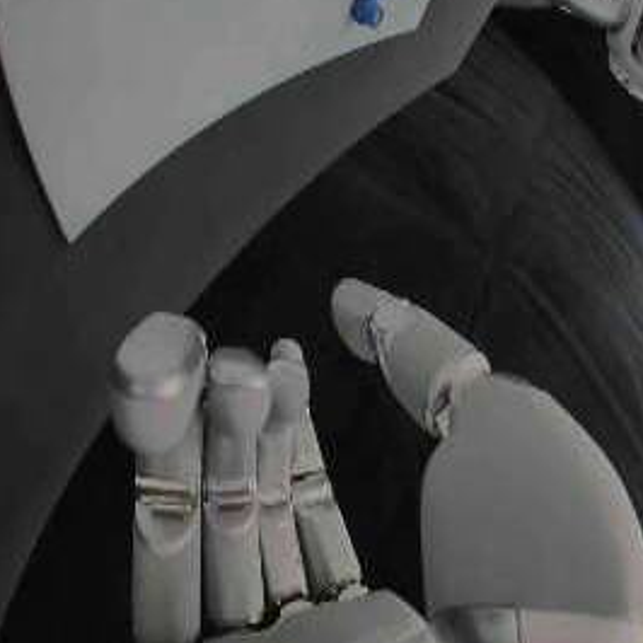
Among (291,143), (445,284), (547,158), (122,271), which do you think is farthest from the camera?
(547,158)

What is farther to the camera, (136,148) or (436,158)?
(436,158)

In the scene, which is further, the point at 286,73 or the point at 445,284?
the point at 445,284

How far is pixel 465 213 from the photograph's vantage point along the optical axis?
1.003 m

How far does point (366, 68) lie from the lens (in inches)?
12.94

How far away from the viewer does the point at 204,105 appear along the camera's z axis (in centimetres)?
18.4

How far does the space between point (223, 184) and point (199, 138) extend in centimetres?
5.6

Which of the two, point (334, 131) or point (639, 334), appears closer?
point (334, 131)

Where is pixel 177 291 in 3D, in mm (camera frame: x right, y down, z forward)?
(-130, -25, 286)

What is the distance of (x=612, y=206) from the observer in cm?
130.0

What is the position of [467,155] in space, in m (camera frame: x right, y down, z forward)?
(0.523, -0.519, 1.113)

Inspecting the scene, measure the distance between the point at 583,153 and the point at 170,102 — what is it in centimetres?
201.7

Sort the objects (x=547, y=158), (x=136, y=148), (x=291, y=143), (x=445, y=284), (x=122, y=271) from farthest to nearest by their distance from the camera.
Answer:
1. (x=547, y=158)
2. (x=445, y=284)
3. (x=291, y=143)
4. (x=122, y=271)
5. (x=136, y=148)

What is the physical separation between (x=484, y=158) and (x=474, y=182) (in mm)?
150

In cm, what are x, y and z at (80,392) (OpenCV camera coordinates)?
(-19.4, 3.5, 22.3)

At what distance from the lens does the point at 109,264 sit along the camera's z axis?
0.638ft

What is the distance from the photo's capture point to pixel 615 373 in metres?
0.935

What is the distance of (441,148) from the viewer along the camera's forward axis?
1.089m

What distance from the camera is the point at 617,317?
1043 mm

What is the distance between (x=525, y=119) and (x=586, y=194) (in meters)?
0.416

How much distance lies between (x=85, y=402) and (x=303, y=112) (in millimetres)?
275

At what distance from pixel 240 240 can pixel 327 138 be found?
0.456 ft

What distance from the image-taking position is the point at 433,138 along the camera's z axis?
1098mm
